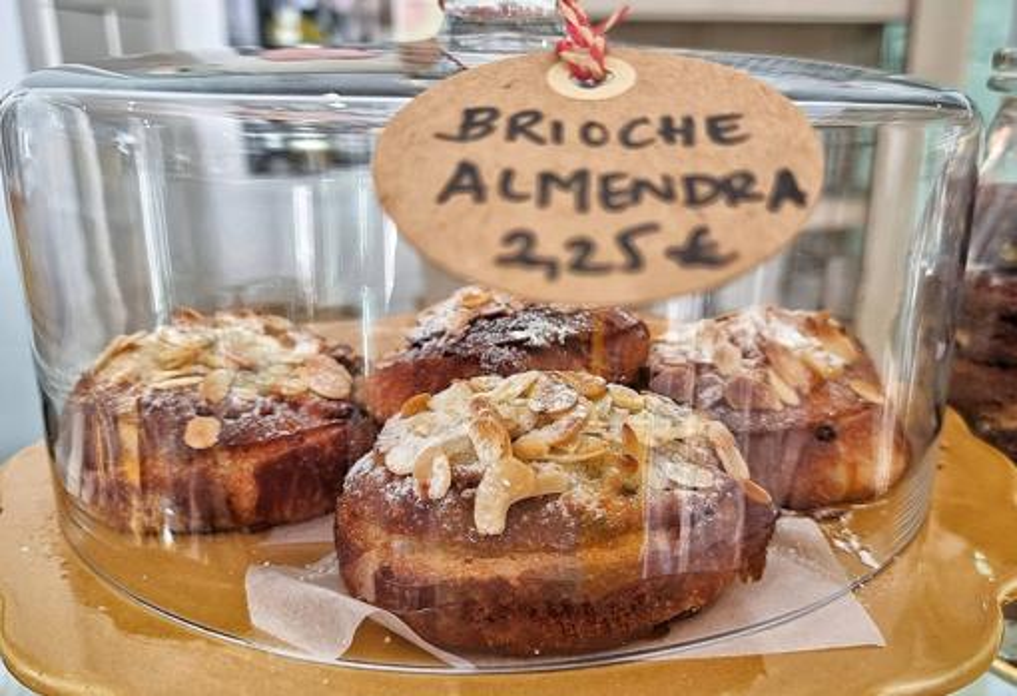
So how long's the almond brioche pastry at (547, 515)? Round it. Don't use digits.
Ten centimetres.
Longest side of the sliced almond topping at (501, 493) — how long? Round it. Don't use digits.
Two centimetres.
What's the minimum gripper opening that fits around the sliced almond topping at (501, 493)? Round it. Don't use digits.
One centimetre.
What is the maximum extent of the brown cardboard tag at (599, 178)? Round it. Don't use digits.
Nine centimetres.
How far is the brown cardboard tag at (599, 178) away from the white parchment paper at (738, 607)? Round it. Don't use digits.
Eleven centimetres.
